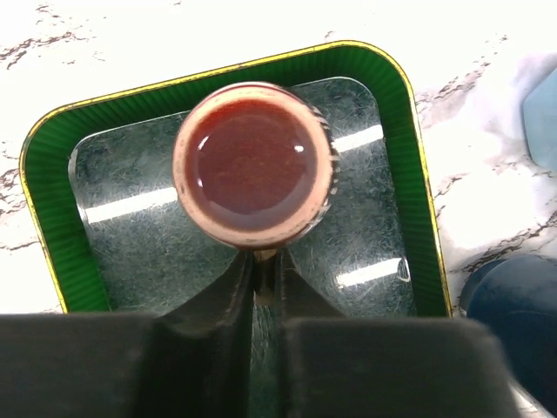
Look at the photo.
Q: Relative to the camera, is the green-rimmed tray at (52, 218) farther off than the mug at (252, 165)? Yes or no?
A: Yes.
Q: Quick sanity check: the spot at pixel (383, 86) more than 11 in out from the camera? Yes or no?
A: No.
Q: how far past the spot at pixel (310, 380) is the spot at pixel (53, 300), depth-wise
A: 6.0 in.
